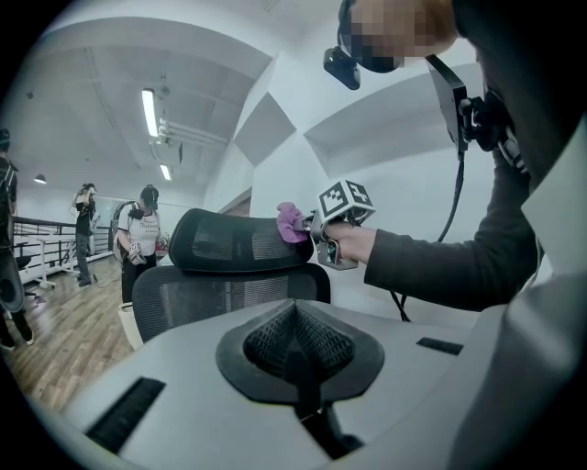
Q: is the surface at (377,203) closer than 9 inches to the camera
A: nope
Q: What's the z-distance of the surface at (241,158) from the camera? Reply in plain English.
A: Along the camera's viewing axis, the surface at (241,158) is 52.7 inches out.
Q: i need the depth for the surface at (282,138)
Reply in plain English.
A: The distance between the lens and the surface at (282,138) is 22.2 inches.
Q: As seen in the photo, which lies farther from the camera: the surface at (353,200) or the surface at (202,126)? Reply in plain English.
A: When the surface at (353,200) and the surface at (202,126) are compared by camera distance, the farther is the surface at (202,126).
Q: In the actual world, the surface at (241,158) is how far from the surface at (282,138)? Reply in plain English.
A: Straight-line distance, the surface at (241,158) to the surface at (282,138): 39.2 inches.
Q: Measured from the camera, is the surface at (213,166) farther than the surface at (286,160)?
A: yep
Q: Distance, the surface at (353,200) to the surface at (202,126)? Reply in plain English.
A: The 3D distance between the surface at (353,200) and the surface at (202,126) comes to 133.9 inches.
